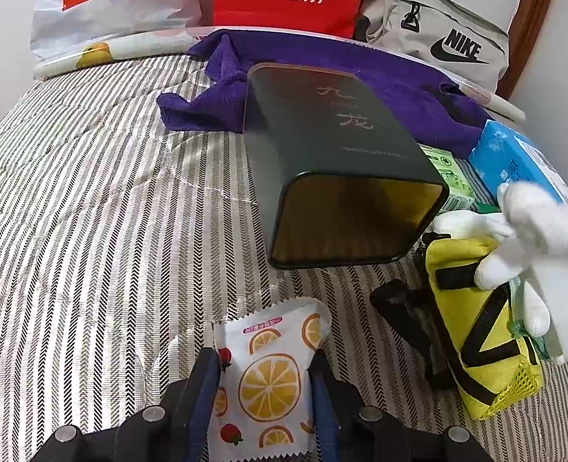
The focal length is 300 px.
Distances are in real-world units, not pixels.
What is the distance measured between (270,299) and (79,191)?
148mm

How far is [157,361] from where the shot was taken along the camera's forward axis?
112 millimetres

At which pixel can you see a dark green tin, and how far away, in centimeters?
(346, 157), 11.4 centimeters

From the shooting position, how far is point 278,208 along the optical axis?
4.62 inches

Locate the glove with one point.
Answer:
(556, 218)

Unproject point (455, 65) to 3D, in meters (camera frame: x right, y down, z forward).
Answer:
(0.311, -0.315, 0.421)

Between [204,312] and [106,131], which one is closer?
[204,312]

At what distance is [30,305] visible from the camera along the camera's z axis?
0.113m

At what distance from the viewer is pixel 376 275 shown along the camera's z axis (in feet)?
0.524

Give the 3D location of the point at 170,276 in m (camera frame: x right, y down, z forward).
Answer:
(-0.056, 0.021, 0.139)

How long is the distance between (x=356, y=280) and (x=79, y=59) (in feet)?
1.398

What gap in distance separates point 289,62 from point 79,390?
38.9 centimetres

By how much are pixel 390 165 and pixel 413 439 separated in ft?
0.326

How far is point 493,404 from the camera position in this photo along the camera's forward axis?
0.103 metres

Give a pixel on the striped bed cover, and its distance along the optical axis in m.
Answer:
(72,235), 0.146 m

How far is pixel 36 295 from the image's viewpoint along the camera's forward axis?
0.117 m

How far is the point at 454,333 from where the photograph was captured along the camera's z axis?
123 mm

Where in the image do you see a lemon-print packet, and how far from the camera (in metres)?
(268, 382), 0.104 metres

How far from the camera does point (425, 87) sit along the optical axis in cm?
36.0

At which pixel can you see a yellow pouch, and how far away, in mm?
(482, 328), 122 mm

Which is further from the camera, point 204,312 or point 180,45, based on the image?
point 180,45

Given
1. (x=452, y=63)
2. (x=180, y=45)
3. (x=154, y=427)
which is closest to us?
(x=154, y=427)
